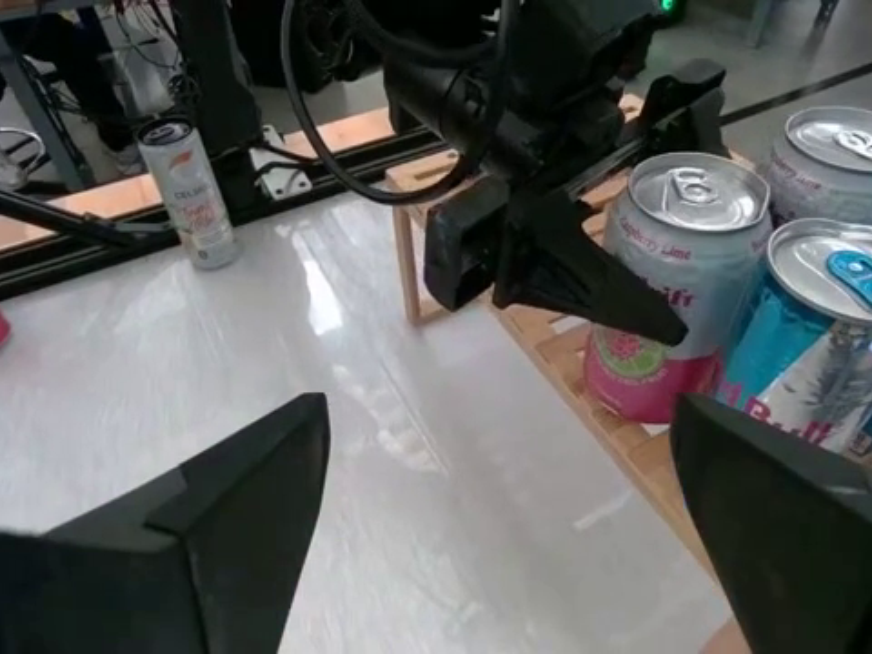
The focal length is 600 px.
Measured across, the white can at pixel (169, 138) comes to 5.5 centimetres.
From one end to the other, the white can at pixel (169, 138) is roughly 15.8 centimetres.
